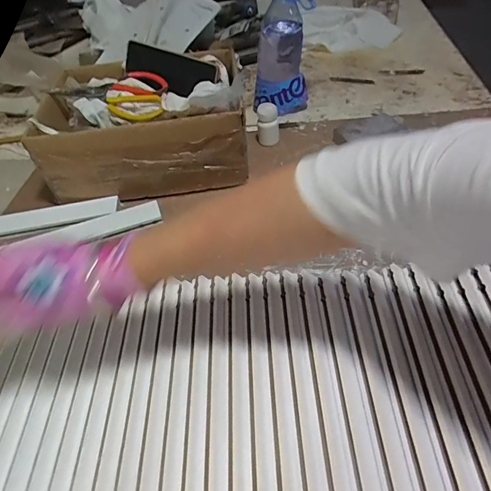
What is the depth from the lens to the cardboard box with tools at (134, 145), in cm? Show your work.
Edges: (22, 138), (245, 129)
Physical size parallel to the image plane ≈ 37.9 cm
Apparent size = √((245 - 22)² + (138 - 129)²) = 223 px
Focal length ≈ 380 px
Depth = focal length × physical size / apparent size = 380 × 37.9 / 223 = 64.6 cm
